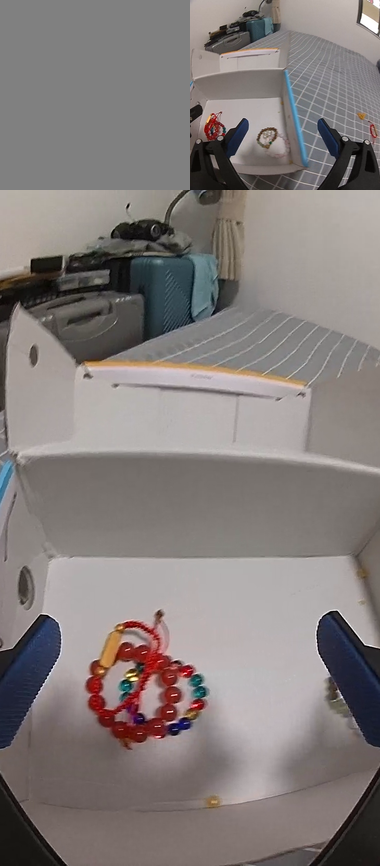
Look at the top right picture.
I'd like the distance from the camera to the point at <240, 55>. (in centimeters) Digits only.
39.3
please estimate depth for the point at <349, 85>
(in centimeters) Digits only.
42.6
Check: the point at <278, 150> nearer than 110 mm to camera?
No.
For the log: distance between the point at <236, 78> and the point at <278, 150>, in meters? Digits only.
0.230
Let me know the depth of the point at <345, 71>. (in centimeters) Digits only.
52.8
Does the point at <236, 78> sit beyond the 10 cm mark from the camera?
Yes.
